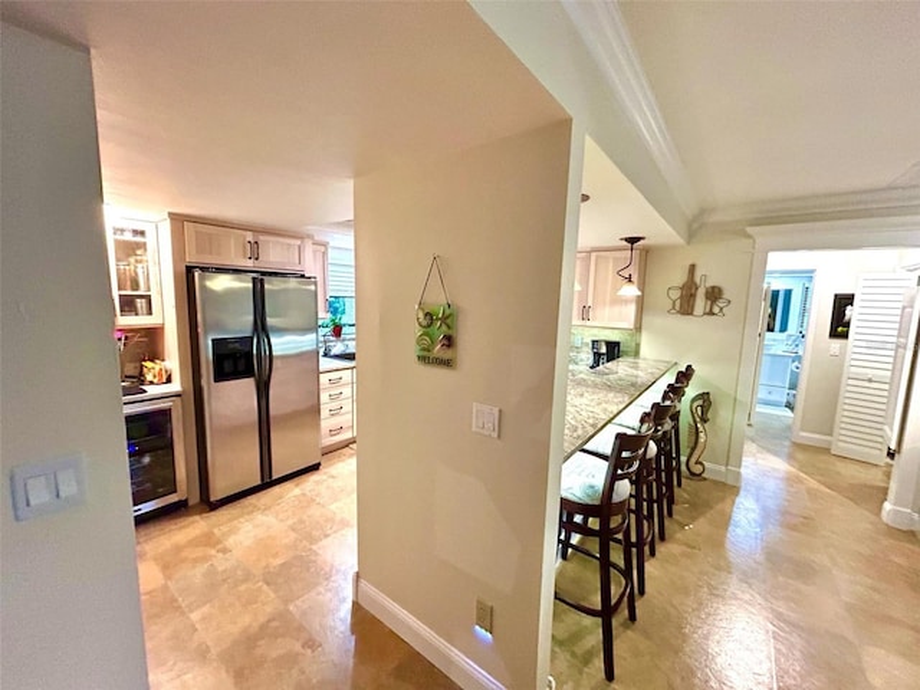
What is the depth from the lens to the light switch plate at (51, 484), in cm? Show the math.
Edges: (10, 495), (84, 481)
True size parallel to the image plane ≈ 17.5 cm
Size in pixels = √((84 - 10)² + (495 - 481)²) = 75 px
Focal length ≈ 390 px
Depth = focal length × true size / size in pixels = 390 × 17.5 / 75 = 91.0 cm
